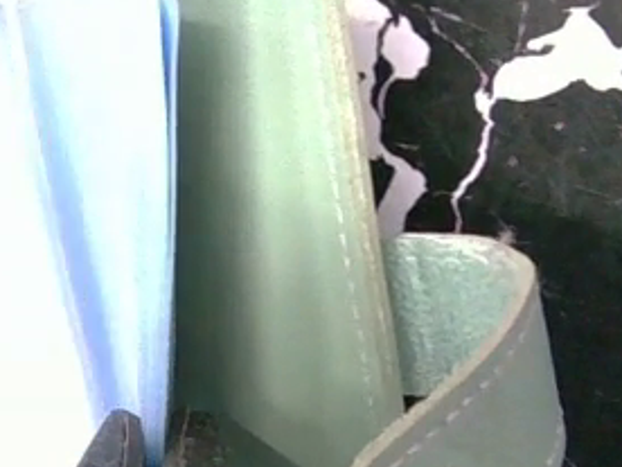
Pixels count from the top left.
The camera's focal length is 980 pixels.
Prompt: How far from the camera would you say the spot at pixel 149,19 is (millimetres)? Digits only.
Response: 125

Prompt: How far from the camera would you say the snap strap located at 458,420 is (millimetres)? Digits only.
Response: 110

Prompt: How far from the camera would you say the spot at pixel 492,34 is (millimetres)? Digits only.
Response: 141

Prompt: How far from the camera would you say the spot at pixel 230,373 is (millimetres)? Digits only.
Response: 144

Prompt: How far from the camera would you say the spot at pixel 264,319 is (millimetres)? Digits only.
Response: 139

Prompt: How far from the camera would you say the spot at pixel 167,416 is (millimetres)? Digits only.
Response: 132

